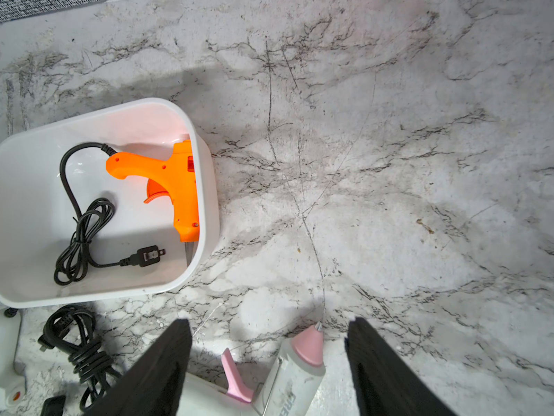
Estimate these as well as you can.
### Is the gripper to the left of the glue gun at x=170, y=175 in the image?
no

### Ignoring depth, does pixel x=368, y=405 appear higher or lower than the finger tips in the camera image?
lower

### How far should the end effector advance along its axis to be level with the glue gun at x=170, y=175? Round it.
about 0.16 m

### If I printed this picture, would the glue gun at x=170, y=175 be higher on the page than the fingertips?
yes

